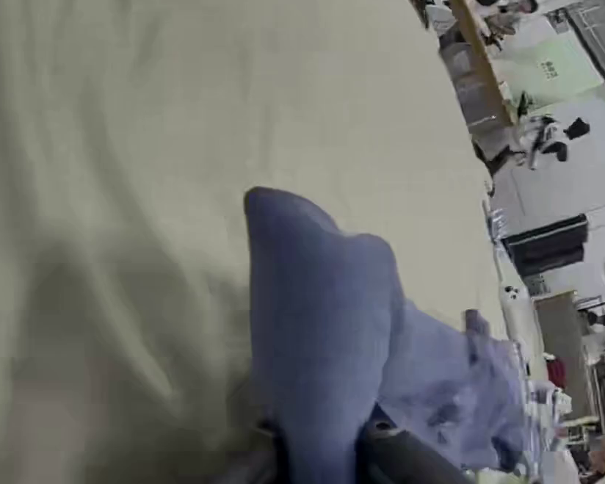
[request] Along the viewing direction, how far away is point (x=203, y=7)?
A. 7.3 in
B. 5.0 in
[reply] A
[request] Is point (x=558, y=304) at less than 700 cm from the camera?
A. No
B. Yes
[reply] B
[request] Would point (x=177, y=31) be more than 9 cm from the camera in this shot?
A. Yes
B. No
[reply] A
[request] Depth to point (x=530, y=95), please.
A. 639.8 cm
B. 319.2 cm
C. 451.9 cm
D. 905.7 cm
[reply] C
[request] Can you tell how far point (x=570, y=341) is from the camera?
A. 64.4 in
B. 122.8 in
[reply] B
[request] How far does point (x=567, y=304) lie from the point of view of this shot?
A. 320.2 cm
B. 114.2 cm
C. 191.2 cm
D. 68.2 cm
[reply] A
